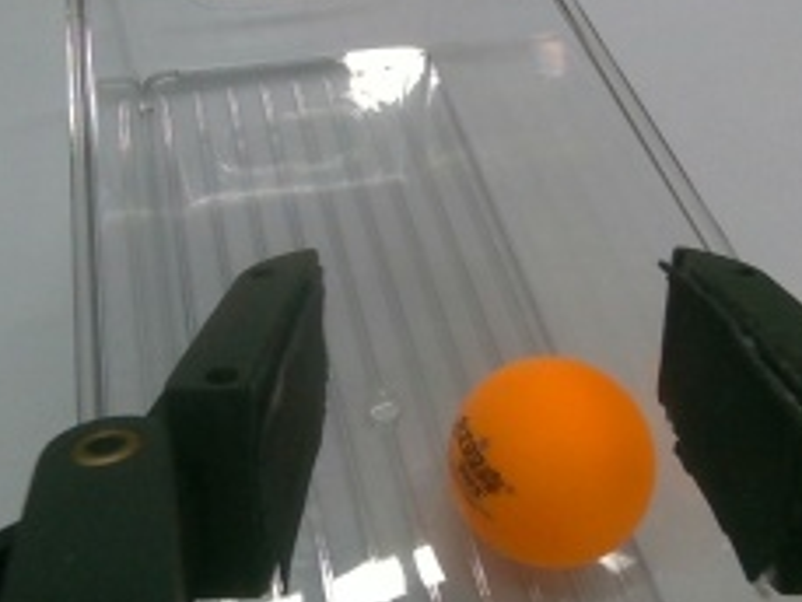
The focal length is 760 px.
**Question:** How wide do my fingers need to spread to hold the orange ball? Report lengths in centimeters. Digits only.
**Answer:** 3.9

